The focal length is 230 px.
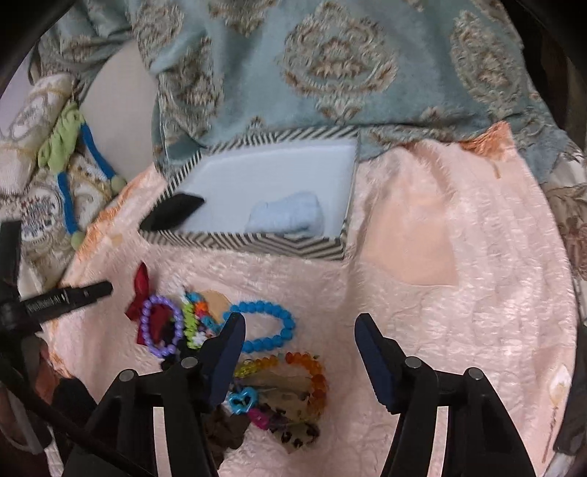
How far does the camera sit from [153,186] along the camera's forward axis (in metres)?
0.48

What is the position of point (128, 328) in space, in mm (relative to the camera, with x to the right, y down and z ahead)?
(-224, 91, 232)

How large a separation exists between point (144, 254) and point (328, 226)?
0.30m

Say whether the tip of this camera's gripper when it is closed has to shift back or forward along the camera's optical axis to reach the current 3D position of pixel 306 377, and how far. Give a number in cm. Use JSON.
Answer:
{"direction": "forward", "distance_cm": 2.6}

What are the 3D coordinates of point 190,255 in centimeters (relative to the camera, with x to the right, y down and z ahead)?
(-14.1, -0.7, 28.1)

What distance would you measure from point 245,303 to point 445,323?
0.601 feet

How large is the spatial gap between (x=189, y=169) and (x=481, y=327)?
0.52m

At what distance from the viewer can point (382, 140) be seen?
304mm

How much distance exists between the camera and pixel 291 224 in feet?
0.72

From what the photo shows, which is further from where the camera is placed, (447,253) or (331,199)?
(331,199)

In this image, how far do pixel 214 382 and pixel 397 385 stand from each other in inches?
2.54

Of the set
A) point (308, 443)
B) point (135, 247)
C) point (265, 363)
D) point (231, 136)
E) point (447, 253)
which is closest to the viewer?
point (308, 443)

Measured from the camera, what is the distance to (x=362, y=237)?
0.704 ft

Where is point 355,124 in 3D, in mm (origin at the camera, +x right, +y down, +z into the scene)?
(104, -239, 336)

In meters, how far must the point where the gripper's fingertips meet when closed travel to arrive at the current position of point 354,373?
0.06

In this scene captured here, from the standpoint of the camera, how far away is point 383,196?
238mm

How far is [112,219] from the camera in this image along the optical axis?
0.44m

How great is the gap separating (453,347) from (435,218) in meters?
0.14

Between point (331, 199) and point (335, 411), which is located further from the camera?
point (331, 199)

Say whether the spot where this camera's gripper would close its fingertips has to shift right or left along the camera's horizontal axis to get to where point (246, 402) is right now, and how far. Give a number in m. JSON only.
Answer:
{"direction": "left", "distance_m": 0.036}

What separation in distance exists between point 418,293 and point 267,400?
5.87 inches

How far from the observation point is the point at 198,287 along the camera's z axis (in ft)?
0.81

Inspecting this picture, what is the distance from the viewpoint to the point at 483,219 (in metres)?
0.20

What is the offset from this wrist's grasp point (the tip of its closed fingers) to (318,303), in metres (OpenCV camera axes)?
(0.019, 0.002, 0.070)

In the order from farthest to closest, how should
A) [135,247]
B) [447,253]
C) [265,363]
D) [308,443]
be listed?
[135,247] > [447,253] > [265,363] > [308,443]

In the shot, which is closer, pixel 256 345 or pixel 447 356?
pixel 447 356

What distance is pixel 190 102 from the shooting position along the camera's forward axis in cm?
37.4
